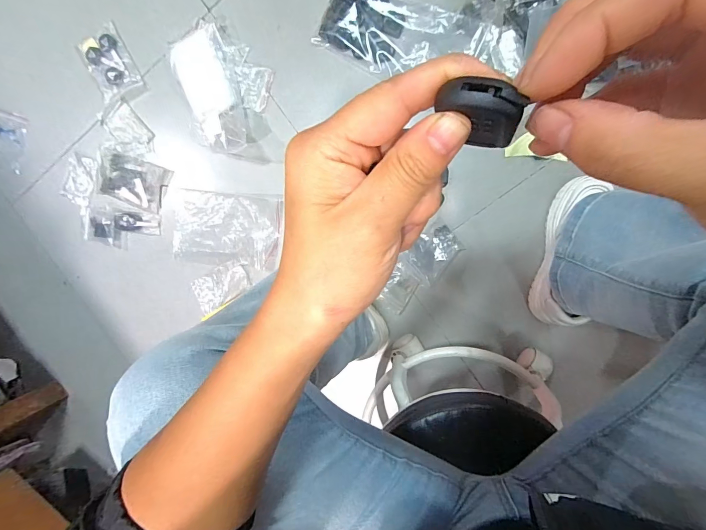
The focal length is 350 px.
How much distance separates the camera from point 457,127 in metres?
0.118

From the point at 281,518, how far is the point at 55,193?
0.825m

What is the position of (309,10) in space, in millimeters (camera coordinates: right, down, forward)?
(-74, -455, 630)

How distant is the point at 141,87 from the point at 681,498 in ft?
3.109

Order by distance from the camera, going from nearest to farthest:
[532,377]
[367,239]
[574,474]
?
[367,239]
[574,474]
[532,377]

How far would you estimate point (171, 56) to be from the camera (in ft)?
2.174

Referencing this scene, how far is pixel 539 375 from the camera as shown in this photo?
1.901 ft

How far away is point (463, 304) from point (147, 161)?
0.676 metres

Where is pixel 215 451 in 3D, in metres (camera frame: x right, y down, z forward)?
(-0.065, 0.089, 0.168)

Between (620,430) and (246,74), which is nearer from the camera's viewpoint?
(620,430)

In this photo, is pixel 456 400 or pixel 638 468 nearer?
pixel 638 468

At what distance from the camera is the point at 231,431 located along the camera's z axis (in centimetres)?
16.5

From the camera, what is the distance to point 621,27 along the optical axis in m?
0.085

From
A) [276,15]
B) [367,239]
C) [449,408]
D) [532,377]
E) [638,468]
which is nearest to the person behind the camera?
[367,239]

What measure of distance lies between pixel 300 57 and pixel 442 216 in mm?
391

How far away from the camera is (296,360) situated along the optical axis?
153mm

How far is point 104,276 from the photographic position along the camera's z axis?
765mm

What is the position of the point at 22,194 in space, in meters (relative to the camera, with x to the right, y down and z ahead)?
(-0.684, -0.146, 0.761)

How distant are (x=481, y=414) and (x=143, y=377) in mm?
379

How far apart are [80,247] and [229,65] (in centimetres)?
48.8

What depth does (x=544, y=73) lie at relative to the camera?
0.096m

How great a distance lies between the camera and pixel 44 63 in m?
0.751

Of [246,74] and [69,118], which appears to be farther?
[69,118]
